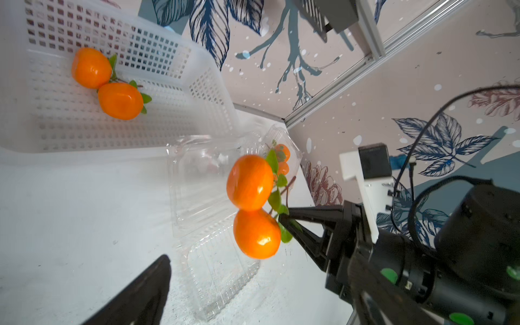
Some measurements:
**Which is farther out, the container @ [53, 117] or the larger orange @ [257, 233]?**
The container.

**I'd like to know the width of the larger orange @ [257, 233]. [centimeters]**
5.5 cm.

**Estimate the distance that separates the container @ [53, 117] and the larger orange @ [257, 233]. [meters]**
0.348 m.

